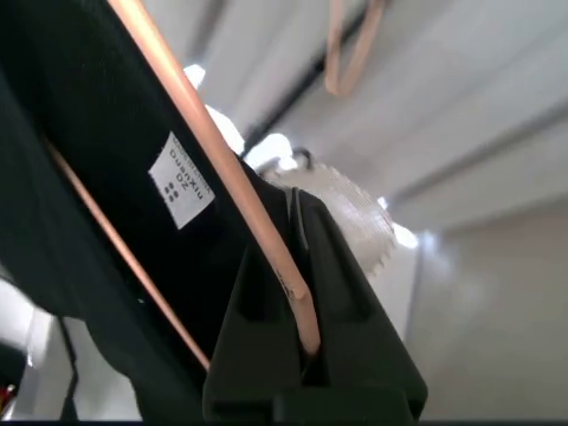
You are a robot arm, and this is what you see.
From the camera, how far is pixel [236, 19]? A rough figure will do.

approximately 87cm

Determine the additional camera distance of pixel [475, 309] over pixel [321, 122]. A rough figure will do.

approximately 23cm

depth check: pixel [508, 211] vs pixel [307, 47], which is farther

pixel [508, 211]

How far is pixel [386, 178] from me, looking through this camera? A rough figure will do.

approximately 114cm

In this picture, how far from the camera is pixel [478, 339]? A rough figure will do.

approximately 119cm

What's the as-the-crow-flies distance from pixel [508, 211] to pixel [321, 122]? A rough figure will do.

approximately 70cm

